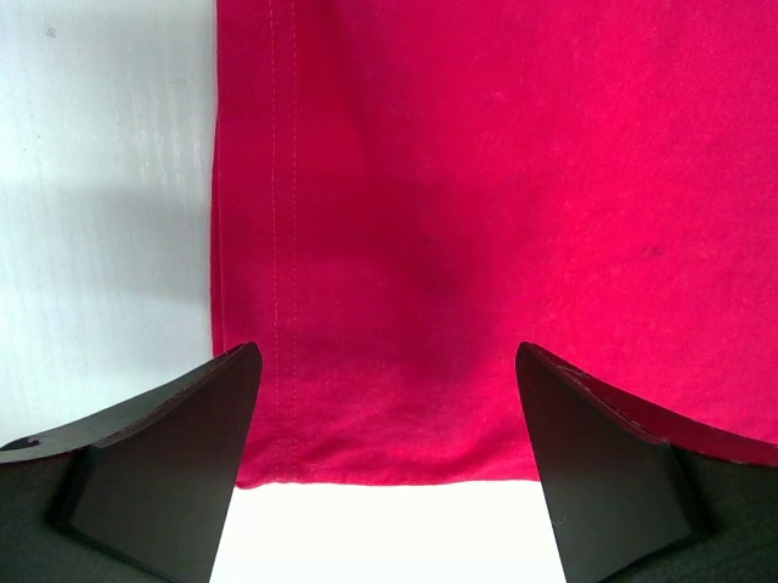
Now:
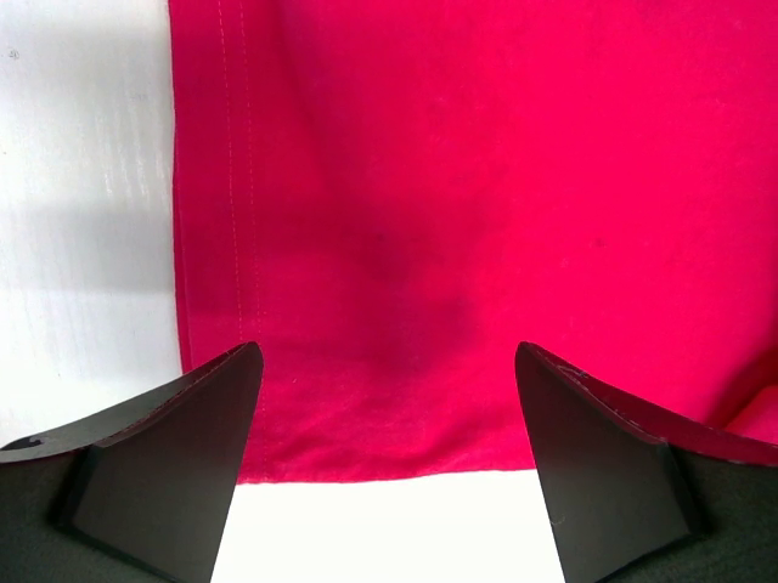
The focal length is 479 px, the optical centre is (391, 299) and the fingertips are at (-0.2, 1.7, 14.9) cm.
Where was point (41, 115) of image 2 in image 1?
[77, 98]
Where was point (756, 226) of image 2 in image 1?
out of view
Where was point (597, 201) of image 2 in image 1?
[655, 207]
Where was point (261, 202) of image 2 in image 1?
[304, 196]
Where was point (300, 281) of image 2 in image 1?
[339, 280]
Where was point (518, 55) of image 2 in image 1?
[584, 47]
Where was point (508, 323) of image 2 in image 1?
[552, 332]
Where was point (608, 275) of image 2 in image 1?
[660, 285]
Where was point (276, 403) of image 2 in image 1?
[307, 404]
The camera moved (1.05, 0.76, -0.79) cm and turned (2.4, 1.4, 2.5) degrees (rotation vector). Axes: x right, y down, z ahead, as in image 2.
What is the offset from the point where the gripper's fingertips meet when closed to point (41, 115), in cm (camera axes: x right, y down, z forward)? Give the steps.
Same point in image 1: (77, 98)
Lens distortion: small
With the camera's turn undone = (77, 98) rotated by (-2.4, -1.4, -2.5) degrees = (57, 132)
Disparity in y = 132 - 115 = 17 px
Pixels from centre = 132 - 299 = -167 px
Depth = (focal length * move down - pixels from centre * move ahead) / disparity = (479 * 0.76 - (-167) * (-0.79)) / 17 = (364.04 - 131.93) / 17 = 232.11 / 17 = 13.7 cm
Right of the camera: about -10.2 cm
Down from the camera: about -5.3 cm
From the fingertips = (right, down, depth) - fingertips = (-10.2, -5.3, 13.7) - (-0.2, 1.7, 14.9) = (-10.0, -7.0, -1.2) cm
Between the fingers? no
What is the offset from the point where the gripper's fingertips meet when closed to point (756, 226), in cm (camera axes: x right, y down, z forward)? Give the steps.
Same point in image 1: out of view, so can't triangulate
Estimated depth: about 18.9 cm
Right of the camera: about 14.6 cm
Down from the camera: about -2.9 cm
From the fingertips = (right, down, depth) - fingertips = (14.6, -2.9, 18.9) - (-0.2, 1.7, 14.9) = (14.8, -4.6, 4.0) cm
Between the fingers? no
